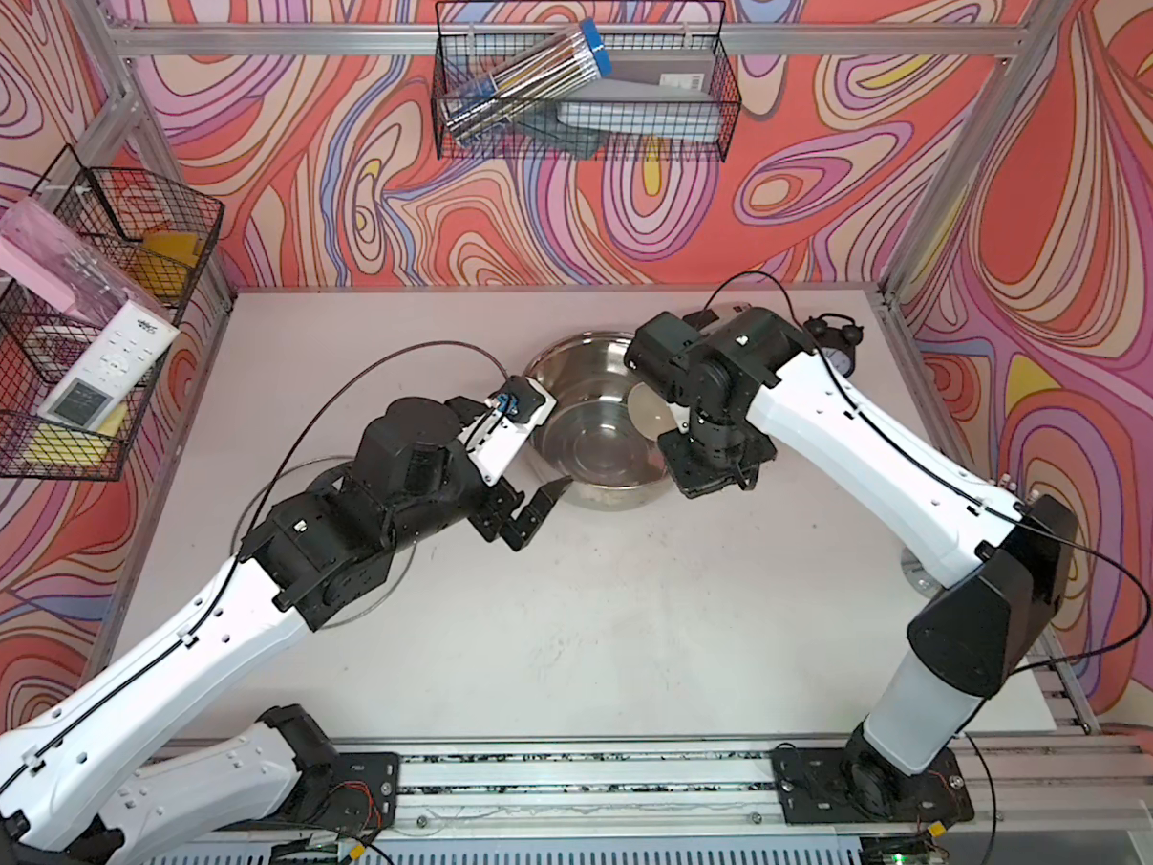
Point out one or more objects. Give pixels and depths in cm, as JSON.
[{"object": "aluminium base rail", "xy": [996, 815], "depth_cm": 70.5}]
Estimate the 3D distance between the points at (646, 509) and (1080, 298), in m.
0.587
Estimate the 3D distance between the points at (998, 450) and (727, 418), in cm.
67.9
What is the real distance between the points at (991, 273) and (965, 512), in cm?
71.1
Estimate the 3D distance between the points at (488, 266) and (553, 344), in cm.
30.3
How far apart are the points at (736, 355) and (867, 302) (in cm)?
81.3
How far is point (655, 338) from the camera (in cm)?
62.4
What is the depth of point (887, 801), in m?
0.655
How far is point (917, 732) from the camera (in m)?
0.594
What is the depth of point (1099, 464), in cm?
81.5
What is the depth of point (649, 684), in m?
0.830
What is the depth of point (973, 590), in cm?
43.2
